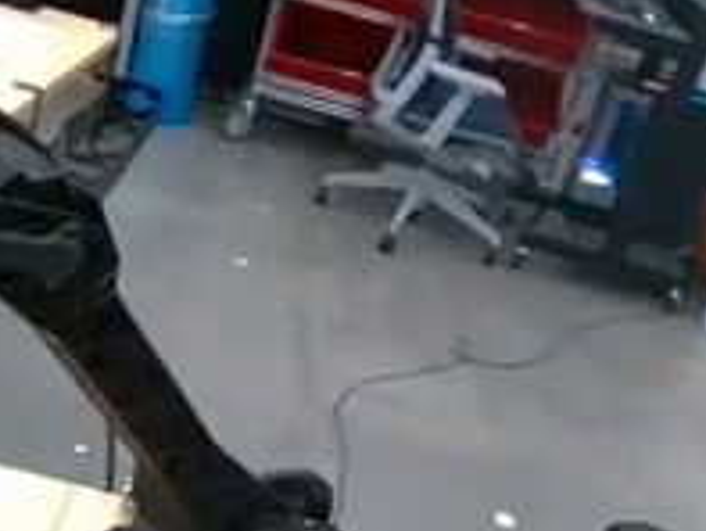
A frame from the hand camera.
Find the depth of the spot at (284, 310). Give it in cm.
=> ~328.7 cm
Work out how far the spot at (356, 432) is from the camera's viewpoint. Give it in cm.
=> ~278.8 cm
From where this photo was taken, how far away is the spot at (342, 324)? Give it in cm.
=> ~331.7 cm
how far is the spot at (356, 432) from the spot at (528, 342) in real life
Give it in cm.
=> ~93.6 cm
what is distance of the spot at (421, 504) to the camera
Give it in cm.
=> ~258.5 cm
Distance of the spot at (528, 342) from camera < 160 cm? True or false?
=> False
